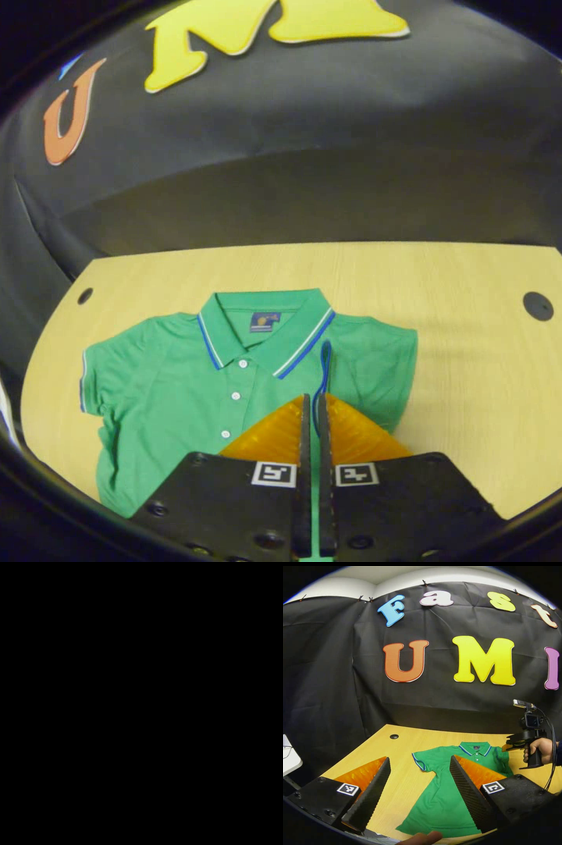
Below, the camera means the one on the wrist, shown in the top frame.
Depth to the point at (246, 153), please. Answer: Depth: 11.2 inches.
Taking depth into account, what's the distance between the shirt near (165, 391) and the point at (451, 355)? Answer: Just about 12.7 inches.
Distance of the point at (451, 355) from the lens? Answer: That's 8.1 inches.
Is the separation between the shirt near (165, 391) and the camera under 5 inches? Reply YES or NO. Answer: NO
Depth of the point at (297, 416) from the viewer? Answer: 4.4 inches.
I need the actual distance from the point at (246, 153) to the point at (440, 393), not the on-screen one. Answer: 15.1 inches
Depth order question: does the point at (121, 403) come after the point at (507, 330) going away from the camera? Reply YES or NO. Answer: YES
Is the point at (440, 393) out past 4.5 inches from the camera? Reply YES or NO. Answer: YES
